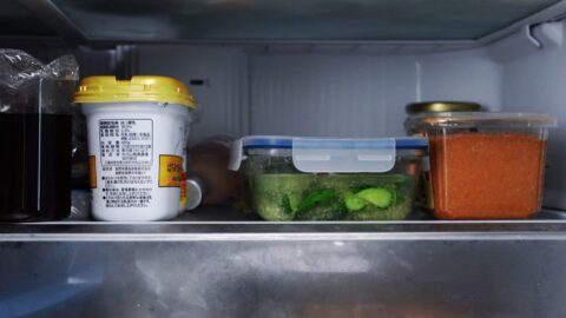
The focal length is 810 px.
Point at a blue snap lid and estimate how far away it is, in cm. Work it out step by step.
Position in the image: (329, 143)
Edges: (242, 140), (426, 143)
Size in pixels = √((426 − 242)² + (143 − 140)²) = 184 px
Actual size ≈ 15.4 cm
Depth = focal length × actual size ÷ size in pixels = 810 × 15.4 ÷ 184 = 67.8 cm
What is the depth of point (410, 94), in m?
0.91
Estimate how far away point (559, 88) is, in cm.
75.1
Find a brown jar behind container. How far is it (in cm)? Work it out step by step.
Position in the image: (418, 132)
Edges: (419, 206), (439, 101)
Size in pixels = √((439 − 419)² + (206 − 101)²) = 107 px
Actual size ≈ 9.7 cm
Depth = focal length × actual size ÷ size in pixels = 810 × 9.7 ÷ 107 = 73.4 cm
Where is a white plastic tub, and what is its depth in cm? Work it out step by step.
Position in the image: (137, 147)
Edges: (133, 78), (139, 220)
Size in pixels = √((139 − 133)² + (220 − 78)²) = 142 px
Actual size ≈ 11.6 cm
Depth = focal length × actual size ÷ size in pixels = 810 × 11.6 ÷ 142 = 66.2 cm
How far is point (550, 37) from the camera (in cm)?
76.0
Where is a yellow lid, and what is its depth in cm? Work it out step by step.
Position in the image: (133, 90)
Edges: (78, 88), (190, 93)
Size in pixels = √((190 − 78)² + (93 − 88)²) = 112 px
Actual size ≈ 9.0 cm
Depth = focal length × actual size ÷ size in pixels = 810 × 9.0 ÷ 112 = 65.1 cm
